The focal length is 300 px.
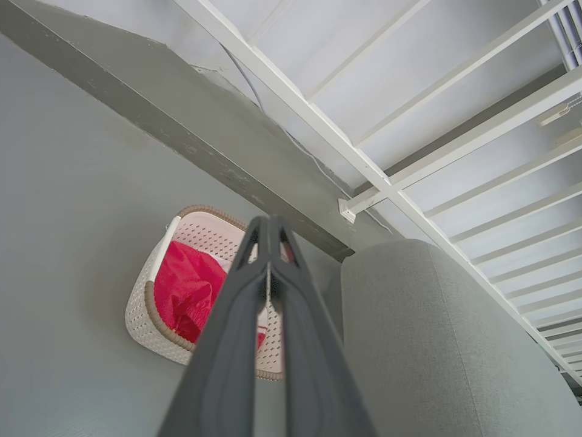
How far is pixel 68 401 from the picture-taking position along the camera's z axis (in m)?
0.337

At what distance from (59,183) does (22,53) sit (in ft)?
0.945

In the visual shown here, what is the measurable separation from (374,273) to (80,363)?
564 millimetres

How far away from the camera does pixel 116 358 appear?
1.313 ft

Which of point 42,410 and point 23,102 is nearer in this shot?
point 42,410

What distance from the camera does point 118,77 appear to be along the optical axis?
0.536m

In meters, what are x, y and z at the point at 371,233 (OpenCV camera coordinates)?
(0.283, 0.054, 1.098)

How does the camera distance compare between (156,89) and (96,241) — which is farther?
(156,89)

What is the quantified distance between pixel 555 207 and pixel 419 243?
2.264ft

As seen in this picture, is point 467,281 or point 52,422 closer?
point 52,422

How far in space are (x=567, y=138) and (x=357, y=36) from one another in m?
0.666

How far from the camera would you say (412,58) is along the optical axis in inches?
34.44

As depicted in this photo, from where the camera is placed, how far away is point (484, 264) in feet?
4.098

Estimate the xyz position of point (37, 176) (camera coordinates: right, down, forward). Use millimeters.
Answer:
(-402, -67, 420)

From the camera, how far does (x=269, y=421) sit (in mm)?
531

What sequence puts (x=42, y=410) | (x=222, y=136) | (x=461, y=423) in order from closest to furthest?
(x=42, y=410), (x=461, y=423), (x=222, y=136)

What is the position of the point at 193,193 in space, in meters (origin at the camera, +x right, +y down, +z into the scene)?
(-0.221, -0.056, 0.649)

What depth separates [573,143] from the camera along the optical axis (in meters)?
0.818

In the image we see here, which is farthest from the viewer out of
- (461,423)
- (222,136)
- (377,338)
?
(222,136)

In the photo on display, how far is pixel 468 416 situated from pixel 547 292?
1217mm

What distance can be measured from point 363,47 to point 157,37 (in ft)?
1.614

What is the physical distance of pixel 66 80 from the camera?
526 mm

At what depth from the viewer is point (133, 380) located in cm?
40.4
